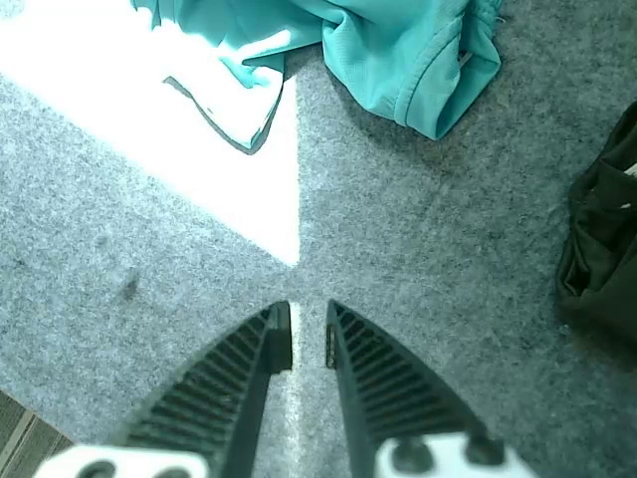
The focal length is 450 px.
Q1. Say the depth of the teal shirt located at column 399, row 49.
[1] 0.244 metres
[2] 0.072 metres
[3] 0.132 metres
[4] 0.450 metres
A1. 1

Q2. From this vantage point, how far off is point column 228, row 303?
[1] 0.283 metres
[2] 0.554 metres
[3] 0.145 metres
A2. 1

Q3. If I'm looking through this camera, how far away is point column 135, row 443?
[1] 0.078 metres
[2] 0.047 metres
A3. 1

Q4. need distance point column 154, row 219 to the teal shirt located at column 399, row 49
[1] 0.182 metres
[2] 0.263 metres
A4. 1

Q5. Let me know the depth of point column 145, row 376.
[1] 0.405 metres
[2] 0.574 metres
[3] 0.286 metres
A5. 3

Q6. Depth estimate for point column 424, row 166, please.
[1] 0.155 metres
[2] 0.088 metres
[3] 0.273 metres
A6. 3

